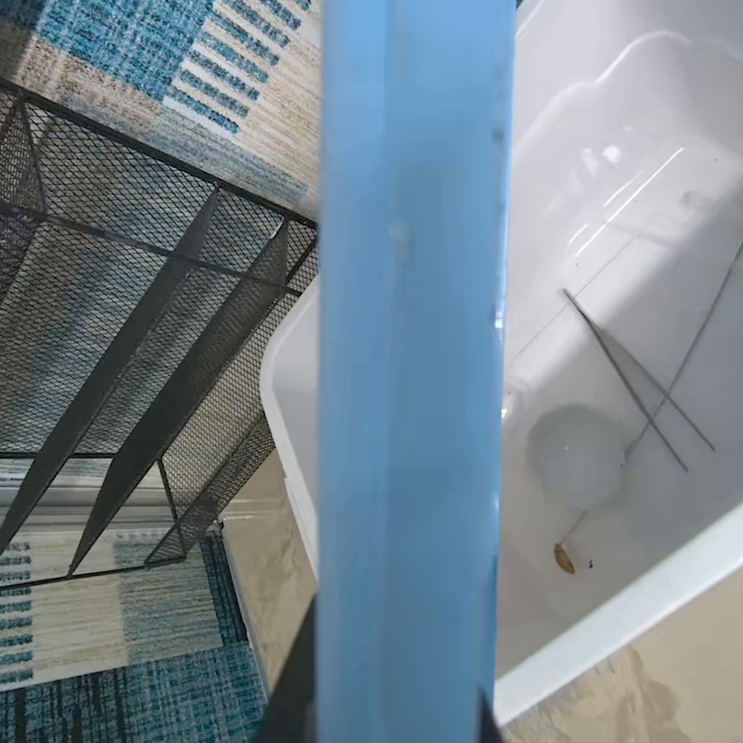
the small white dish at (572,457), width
about 6.3 cm
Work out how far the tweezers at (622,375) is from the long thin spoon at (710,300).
about 7.0 cm
